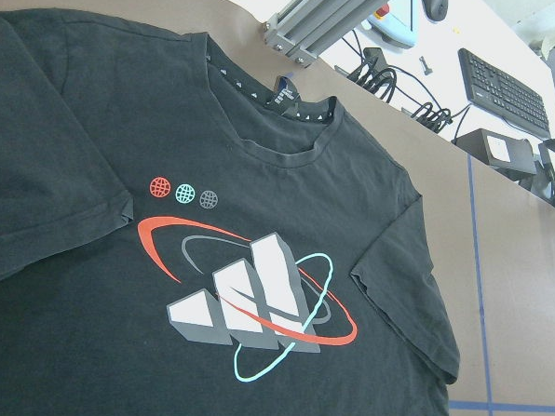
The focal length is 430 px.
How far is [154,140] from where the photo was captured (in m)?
0.385

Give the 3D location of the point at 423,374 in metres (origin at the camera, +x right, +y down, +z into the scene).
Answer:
(0.174, 0.199, 0.514)

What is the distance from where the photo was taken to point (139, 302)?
34.1cm

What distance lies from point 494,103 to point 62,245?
1090 mm

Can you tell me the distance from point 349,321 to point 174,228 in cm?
22.0

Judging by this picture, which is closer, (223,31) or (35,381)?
(35,381)

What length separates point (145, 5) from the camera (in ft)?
1.385

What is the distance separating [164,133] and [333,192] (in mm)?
210

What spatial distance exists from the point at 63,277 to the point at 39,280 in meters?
0.016

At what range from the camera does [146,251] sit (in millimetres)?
356

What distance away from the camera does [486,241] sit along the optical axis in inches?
27.63

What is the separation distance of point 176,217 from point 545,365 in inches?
26.66

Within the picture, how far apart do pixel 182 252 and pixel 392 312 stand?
10.49 inches

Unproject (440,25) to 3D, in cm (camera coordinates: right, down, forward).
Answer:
(39.8, -44.5, 106.0)

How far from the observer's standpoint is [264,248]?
42.7 centimetres

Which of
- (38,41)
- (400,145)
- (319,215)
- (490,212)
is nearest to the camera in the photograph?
(38,41)

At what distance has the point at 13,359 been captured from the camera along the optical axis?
0.282m

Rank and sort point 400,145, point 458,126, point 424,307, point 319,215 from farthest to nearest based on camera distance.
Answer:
1. point 458,126
2. point 400,145
3. point 424,307
4. point 319,215

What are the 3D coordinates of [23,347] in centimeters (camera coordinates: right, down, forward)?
(-17.0, 9.3, 28.7)

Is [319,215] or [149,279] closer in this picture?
[149,279]

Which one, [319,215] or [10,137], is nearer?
[10,137]

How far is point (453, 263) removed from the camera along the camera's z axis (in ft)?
2.059

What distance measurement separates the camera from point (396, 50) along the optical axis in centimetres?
89.6
